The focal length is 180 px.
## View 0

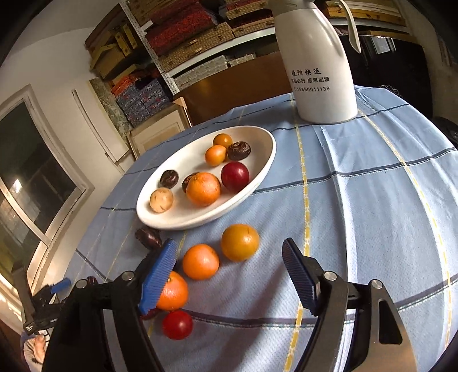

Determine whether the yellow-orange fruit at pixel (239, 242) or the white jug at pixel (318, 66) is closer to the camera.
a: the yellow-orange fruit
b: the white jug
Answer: a
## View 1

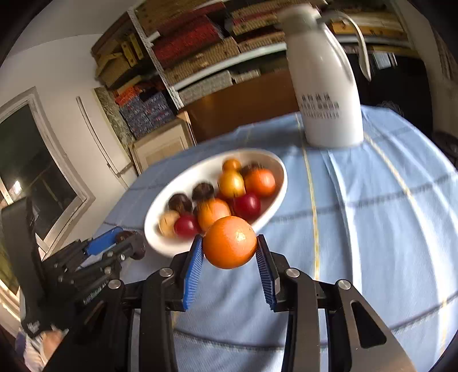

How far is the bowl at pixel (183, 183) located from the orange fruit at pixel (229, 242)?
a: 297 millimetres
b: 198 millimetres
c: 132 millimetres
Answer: a
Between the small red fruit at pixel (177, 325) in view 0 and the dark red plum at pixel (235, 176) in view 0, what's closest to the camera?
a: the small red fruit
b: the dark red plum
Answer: a
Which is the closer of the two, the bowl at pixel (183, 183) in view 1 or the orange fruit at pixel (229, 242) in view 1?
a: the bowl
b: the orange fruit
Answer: b
